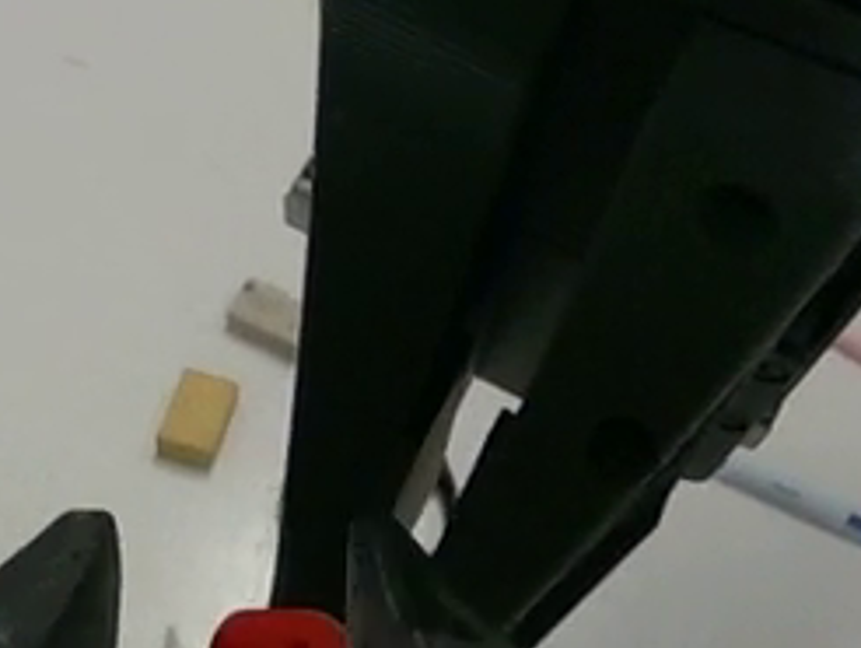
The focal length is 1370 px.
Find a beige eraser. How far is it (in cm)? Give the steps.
Location: (204, 401)
Opposite edges: (182, 461), (211, 374)
Span in the image = √((211 - 182)² + (461 - 374)²) = 92 px
Physical span ≈ 3.5 cm
Depth = focal length · physical span / span in the image = 1370 · 3.5 / 92 = 52.1 cm
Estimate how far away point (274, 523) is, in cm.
49.2
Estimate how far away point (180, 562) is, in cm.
47.9
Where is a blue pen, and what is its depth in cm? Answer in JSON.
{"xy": [810, 506], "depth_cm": 51.2}
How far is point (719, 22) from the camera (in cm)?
11.9
